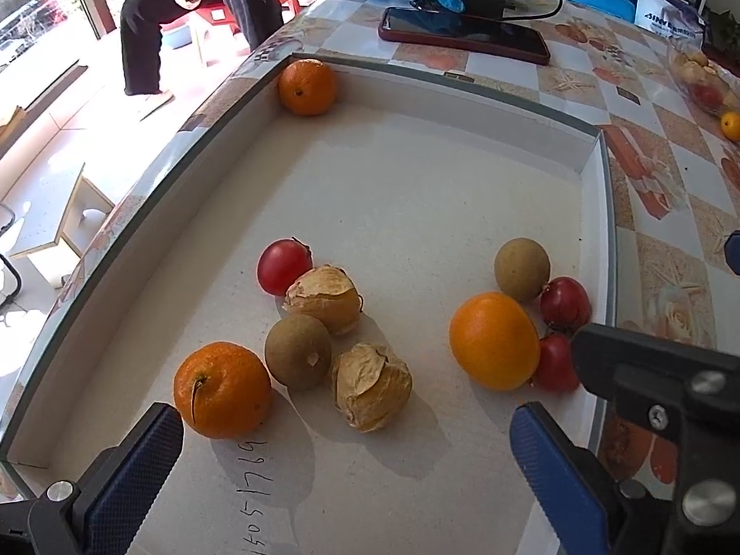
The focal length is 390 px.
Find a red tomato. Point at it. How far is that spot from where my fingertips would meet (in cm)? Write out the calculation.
Where the fingertips would meet: pixel (345, 397), depth ≈ 13.1 cm
Red tomato: pixel (283, 265), depth ≈ 15.7 cm
Ahead = object depth - fingertip depth = 15.7 - 13.1 = 2.6 cm
Right of the fingertips ≈ -2.5 cm
Down from the fingertips ≈ -4.7 cm
Distance = sqrt(ahead^2 + right^2 + down^2) = sqrt(2.6^2 + (-2.5)^2 + (-4.7)^2) = 5.9 cm
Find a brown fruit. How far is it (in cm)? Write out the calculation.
Pixel: (297, 350)
Edges: (278, 321), (321, 384)
Apparent span = sqrt((321 - 278)^2 + (384 - 321)^2) = 76 px
Real span ≈ 2.8 cm
Distance from the camera = focal length * real span / apparent span = 390 * 2.8 / 76 = 14.4 cm
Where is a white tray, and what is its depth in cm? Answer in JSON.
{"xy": [602, 217], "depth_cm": 15.4}
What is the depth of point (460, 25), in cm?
29.8
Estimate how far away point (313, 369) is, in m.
0.137
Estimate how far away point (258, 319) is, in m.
0.168
